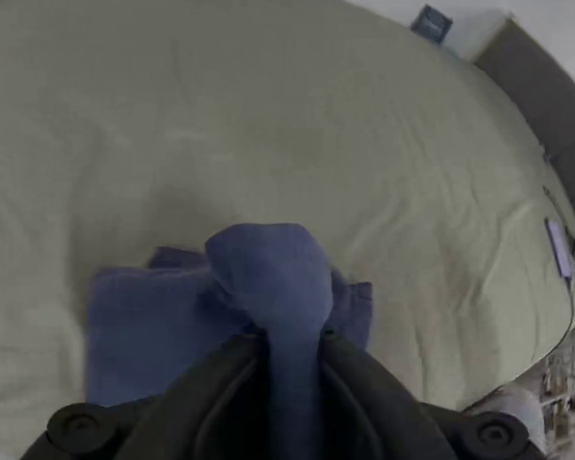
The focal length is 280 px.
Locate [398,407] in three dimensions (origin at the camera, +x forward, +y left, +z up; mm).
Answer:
(58, -27, -45)

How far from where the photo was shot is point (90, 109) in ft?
0.811

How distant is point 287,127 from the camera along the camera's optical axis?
1.096 feet

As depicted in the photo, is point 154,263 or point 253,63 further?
point 253,63

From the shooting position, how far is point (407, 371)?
10.00 inches

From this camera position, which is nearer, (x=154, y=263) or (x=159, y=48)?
(x=154, y=263)

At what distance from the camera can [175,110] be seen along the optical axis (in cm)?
28.6

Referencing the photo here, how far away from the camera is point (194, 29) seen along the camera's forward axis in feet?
1.215

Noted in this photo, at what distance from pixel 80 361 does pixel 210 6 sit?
0.597m

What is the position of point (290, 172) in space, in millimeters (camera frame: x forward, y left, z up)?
(305, -4, 62)

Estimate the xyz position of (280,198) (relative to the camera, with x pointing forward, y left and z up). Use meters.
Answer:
(0.286, 0.008, 0.032)

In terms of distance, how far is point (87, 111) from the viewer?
0.805 feet

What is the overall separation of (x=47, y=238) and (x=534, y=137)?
123.7cm

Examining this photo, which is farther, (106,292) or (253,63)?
(253,63)

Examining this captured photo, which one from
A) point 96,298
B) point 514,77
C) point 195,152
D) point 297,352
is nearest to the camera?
point 297,352

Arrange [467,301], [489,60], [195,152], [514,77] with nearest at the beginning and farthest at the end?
[195,152] < [467,301] < [514,77] < [489,60]

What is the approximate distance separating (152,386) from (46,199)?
189mm

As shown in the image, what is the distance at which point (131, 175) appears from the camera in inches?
9.40

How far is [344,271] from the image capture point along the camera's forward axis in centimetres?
27.6

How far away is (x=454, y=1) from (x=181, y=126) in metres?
1.263

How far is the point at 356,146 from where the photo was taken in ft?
1.192

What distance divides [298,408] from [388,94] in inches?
20.92
